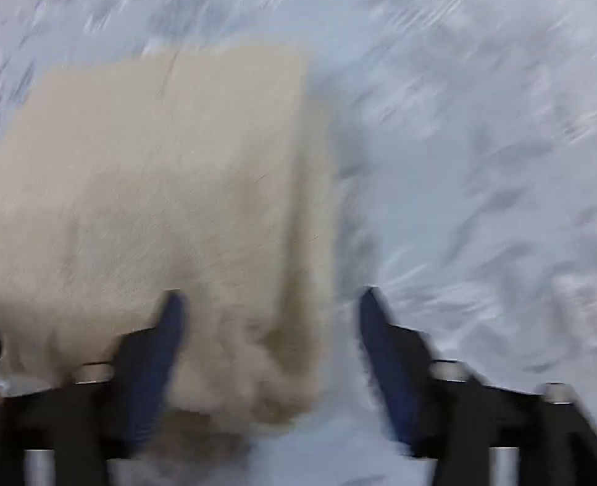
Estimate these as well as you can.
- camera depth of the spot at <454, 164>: 9.2 inches
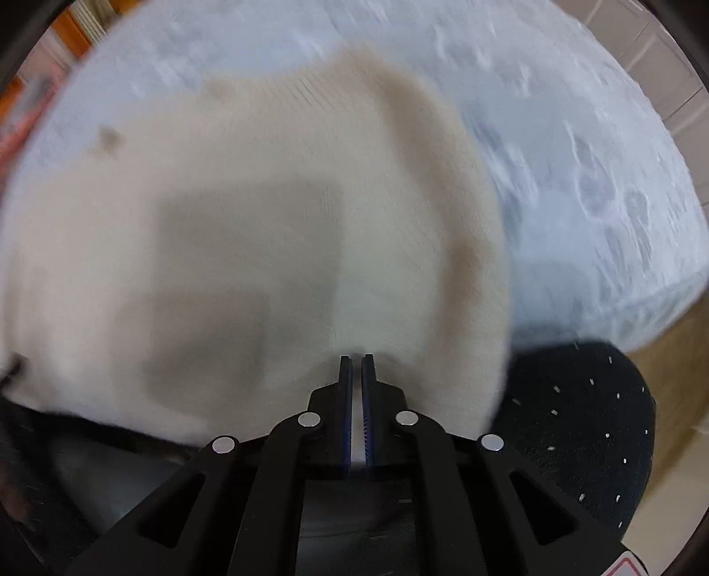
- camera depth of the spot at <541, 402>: 5.4 inches
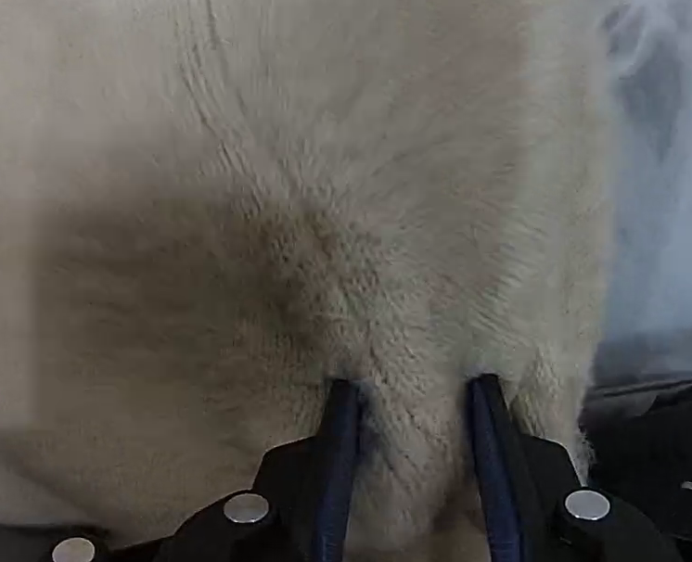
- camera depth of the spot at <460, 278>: 4.4 inches
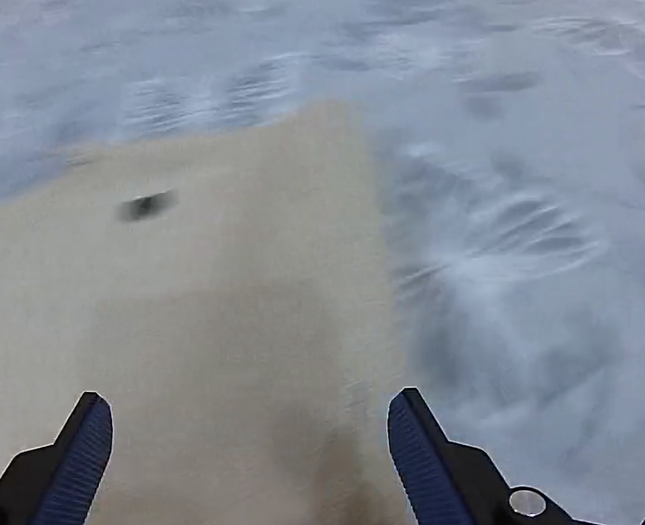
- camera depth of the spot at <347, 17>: 15.2 inches
